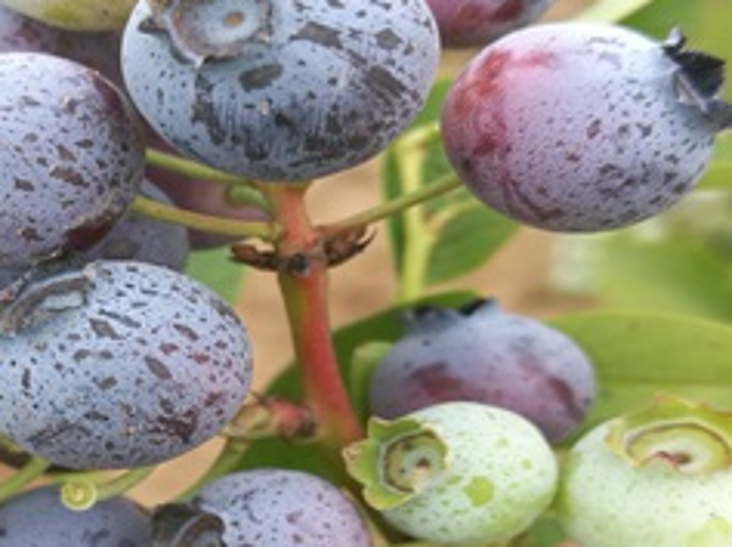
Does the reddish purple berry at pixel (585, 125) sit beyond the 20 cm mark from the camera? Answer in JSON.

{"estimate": false}

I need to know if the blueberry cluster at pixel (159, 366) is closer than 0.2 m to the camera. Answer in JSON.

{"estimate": true}

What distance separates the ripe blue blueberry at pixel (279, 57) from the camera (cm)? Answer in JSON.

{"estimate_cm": 11.7}

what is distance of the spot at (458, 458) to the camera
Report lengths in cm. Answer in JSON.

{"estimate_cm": 13.3}

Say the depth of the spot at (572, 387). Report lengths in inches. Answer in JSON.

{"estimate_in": 5.8}

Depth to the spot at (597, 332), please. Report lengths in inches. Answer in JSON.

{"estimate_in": 6.5}

